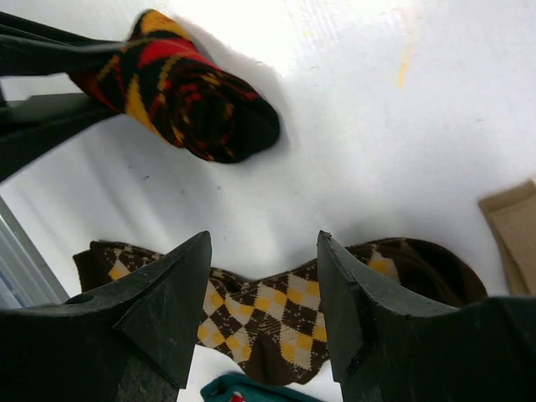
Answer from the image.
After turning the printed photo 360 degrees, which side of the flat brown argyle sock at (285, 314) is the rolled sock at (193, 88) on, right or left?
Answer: Left
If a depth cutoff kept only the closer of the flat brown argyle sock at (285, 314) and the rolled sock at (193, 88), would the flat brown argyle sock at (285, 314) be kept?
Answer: No
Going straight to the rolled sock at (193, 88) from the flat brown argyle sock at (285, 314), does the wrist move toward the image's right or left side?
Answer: Left
